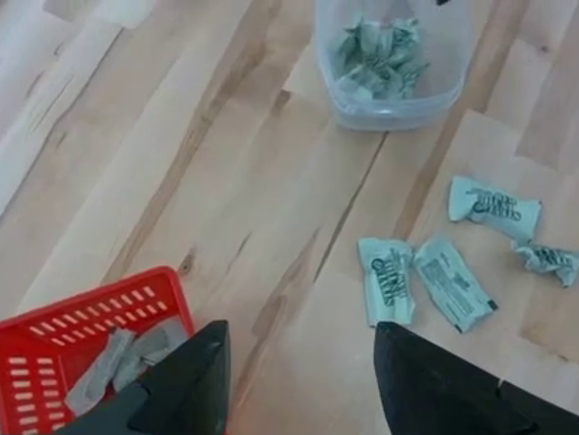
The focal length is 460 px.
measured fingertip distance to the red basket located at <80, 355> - 9.3 inches.
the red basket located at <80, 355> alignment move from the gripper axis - 5.1 inches to the left, 4.2 inches down.
